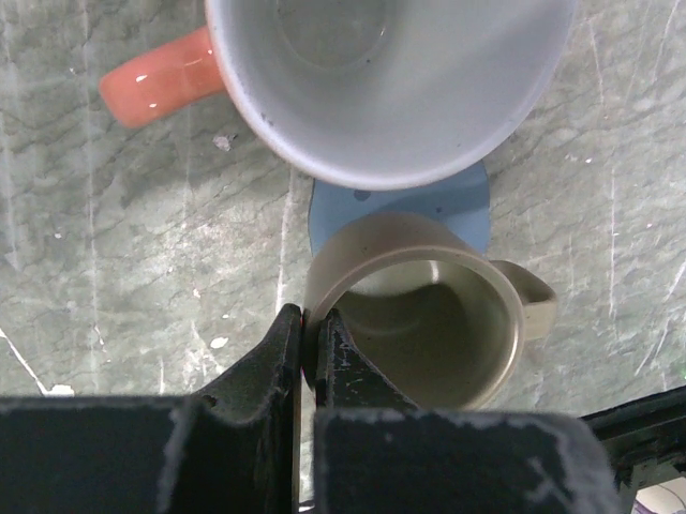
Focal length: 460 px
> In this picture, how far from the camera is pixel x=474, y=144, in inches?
3.9 in
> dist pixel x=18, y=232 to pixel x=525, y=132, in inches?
8.3 in
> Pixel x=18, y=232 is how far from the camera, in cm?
17.7 cm
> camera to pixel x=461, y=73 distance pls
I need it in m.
0.115 m
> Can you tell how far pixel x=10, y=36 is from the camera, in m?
0.148 m
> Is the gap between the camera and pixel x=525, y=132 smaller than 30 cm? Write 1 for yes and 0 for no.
1
